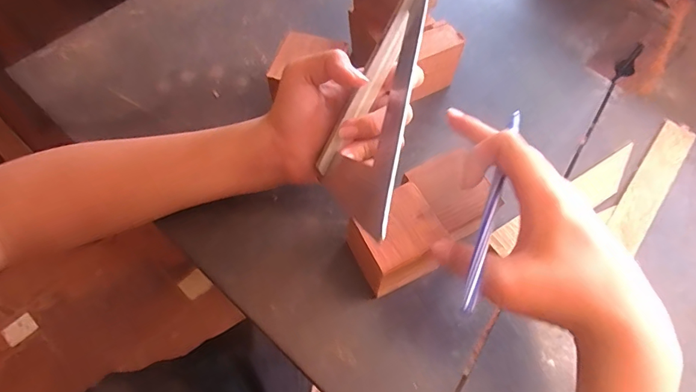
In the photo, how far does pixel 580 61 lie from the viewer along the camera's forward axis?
0.46 m

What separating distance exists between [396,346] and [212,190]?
0.18 m

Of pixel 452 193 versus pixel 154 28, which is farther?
pixel 154 28

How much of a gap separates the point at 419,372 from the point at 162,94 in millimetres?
338

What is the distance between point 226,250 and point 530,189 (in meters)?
0.23

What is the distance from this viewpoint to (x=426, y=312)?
0.33 metres

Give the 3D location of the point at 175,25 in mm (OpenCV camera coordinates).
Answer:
(-183, -181, 475)

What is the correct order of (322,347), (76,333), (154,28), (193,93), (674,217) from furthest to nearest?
(76,333), (154,28), (193,93), (674,217), (322,347)

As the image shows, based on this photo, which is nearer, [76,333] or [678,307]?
[678,307]

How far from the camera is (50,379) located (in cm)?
109.4

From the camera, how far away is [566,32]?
482 mm

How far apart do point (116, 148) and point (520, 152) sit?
0.948 ft

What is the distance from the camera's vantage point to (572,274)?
231 mm

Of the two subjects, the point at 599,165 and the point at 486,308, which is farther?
the point at 599,165

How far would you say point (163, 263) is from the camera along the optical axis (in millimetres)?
1208

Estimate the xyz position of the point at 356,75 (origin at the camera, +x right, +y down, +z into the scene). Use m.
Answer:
(0.006, -0.082, 0.305)

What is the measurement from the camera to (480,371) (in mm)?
315

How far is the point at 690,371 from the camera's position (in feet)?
1.02

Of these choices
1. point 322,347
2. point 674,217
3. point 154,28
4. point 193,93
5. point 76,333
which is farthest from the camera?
point 76,333

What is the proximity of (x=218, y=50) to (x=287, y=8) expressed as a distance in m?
0.10

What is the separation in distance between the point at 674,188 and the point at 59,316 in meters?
1.32

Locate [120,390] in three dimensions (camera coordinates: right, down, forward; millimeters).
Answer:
(-240, 205, 475)

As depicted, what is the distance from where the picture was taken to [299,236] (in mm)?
361
